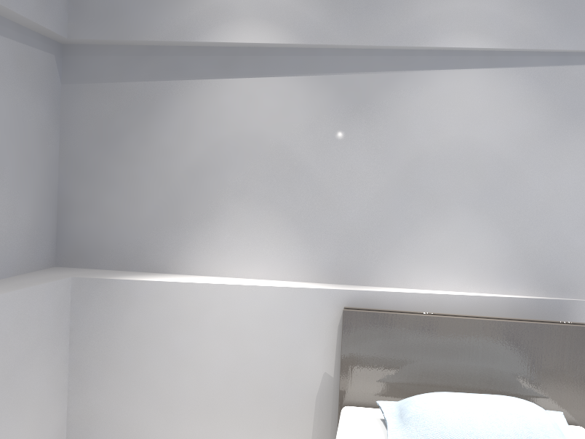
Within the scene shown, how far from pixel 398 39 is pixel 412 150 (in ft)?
1.65

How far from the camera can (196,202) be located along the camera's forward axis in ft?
10.2

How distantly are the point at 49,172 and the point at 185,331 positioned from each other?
1.02m

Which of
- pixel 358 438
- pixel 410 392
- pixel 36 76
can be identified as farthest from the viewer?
pixel 36 76

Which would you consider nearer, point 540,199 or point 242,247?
point 540,199

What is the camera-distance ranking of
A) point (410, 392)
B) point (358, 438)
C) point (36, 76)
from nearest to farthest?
point (358, 438) < point (410, 392) < point (36, 76)

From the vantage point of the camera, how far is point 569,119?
9.37 feet

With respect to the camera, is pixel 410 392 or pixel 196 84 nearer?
pixel 410 392

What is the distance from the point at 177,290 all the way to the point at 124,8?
1.34 meters

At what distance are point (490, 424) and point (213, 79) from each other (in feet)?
6.31

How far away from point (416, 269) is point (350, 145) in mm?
649

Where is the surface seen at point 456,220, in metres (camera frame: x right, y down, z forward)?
(0.75, 0.01, 2.94)

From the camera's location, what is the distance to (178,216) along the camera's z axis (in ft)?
10.2

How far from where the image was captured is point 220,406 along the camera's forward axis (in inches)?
115

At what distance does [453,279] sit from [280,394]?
946 mm

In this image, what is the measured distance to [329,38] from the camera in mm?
2912

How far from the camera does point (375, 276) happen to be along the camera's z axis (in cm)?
300

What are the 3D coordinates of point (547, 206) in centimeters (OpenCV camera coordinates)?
(114, -6, 288)

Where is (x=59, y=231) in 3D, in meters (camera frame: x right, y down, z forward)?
(-1.16, 0.06, 3.21)

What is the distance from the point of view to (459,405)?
237 cm

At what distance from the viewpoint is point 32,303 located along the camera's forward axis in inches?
104

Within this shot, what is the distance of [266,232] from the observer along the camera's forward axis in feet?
10.1

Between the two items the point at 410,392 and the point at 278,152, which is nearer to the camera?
the point at 410,392
